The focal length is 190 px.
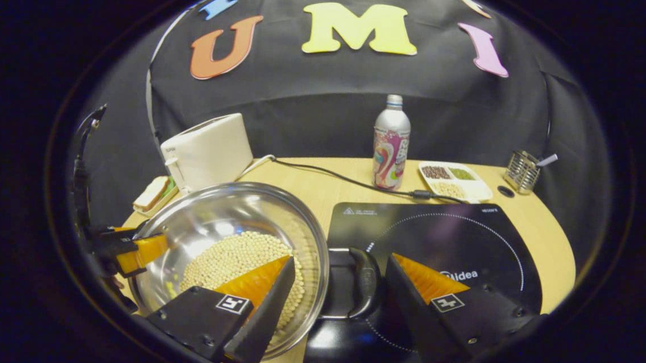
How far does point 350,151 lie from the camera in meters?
0.58

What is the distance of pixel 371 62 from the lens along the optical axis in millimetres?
421

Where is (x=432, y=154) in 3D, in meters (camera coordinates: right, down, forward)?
(0.369, -0.110, 0.534)

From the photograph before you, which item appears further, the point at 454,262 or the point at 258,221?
the point at 258,221

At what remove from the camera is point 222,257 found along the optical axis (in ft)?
0.64

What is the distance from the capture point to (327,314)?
0.355 ft

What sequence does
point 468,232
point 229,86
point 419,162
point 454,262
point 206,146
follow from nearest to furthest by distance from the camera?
point 454,262 < point 468,232 < point 206,146 < point 419,162 < point 229,86

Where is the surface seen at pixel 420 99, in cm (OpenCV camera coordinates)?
(29.1, -29.1, 44.4)

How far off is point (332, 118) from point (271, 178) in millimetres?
282

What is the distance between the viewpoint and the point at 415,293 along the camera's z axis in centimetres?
7.5

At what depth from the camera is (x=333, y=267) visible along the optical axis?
153mm

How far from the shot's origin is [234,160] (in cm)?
40.1

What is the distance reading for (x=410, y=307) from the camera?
0.07 m

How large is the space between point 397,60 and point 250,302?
0.65 metres

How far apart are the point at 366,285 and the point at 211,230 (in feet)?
0.76

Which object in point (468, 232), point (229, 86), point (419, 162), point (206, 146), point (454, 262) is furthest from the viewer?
point (229, 86)

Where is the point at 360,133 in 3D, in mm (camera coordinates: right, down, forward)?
(116, -172, 545)

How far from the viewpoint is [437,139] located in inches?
19.69

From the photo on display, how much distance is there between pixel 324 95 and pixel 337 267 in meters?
0.52

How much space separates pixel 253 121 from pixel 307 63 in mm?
282

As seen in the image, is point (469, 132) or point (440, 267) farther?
point (469, 132)

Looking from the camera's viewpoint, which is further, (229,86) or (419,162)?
(229,86)

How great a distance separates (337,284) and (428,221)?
0.456 ft
